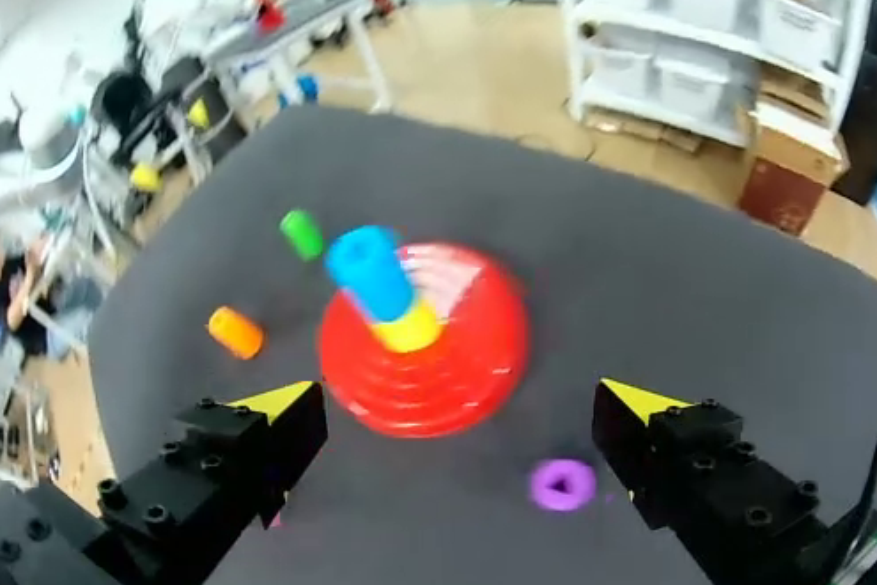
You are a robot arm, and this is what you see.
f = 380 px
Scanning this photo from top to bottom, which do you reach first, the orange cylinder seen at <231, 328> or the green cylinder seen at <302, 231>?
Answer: The green cylinder
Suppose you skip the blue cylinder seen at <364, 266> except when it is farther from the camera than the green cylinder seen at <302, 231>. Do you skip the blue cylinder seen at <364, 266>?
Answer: Yes
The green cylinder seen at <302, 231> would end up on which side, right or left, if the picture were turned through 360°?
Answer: Left
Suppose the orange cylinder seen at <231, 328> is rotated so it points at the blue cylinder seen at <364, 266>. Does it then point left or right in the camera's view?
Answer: Right
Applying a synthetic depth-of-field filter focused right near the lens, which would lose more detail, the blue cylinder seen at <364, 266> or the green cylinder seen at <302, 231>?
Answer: The green cylinder
